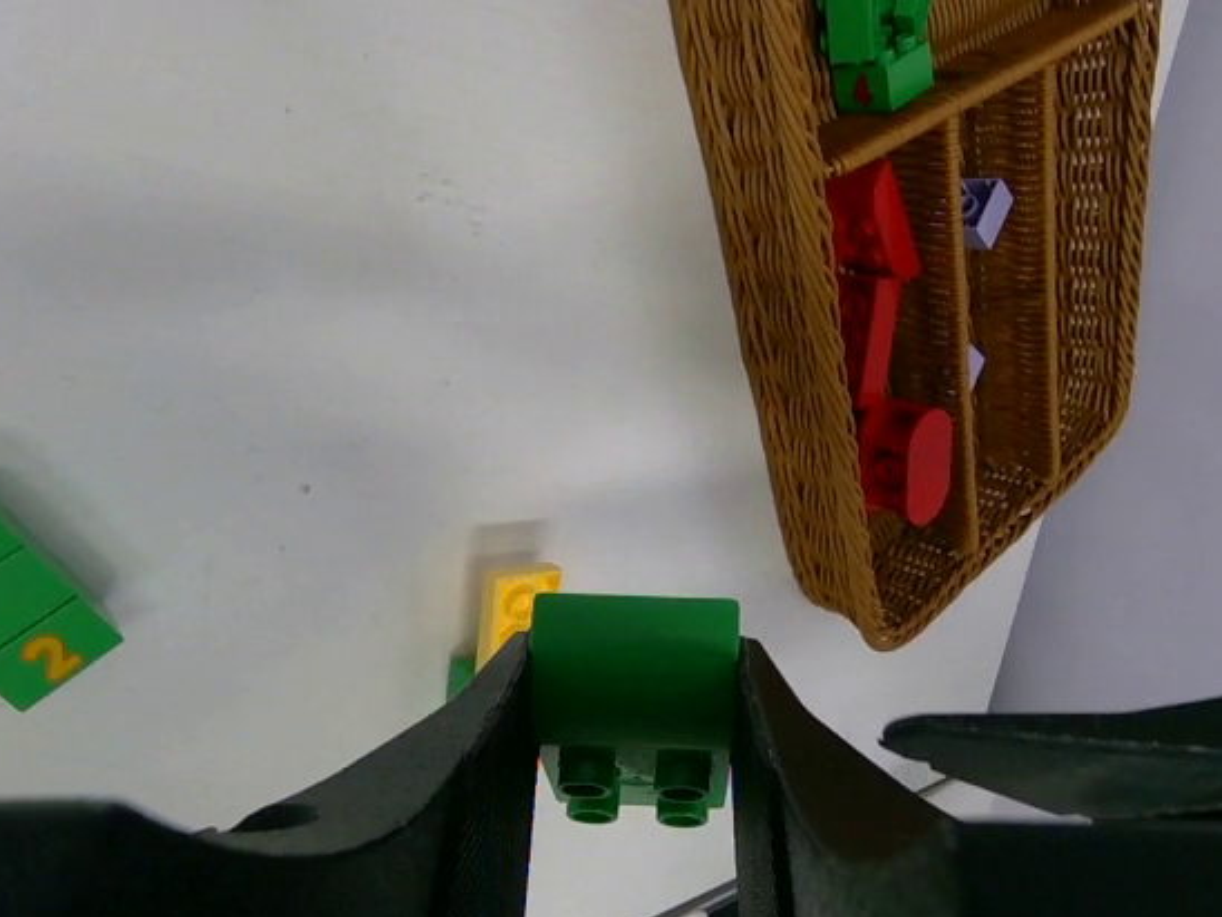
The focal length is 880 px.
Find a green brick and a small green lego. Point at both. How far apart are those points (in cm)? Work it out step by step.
Green brick: at (41, 659), depth ≈ 23.8 cm
Small green lego: at (629, 674), depth ≈ 12.7 cm
Difference across the image ≈ 16.9 cm
Depth difference = 23.8 - 12.7 = 11.1 cm
Total distance = √(difference across the image² + depth difference²) = √(16.9² + 11.1²) = 20.2 cm
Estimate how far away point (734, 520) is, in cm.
46.4
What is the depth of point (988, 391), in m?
0.553
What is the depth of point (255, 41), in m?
0.252
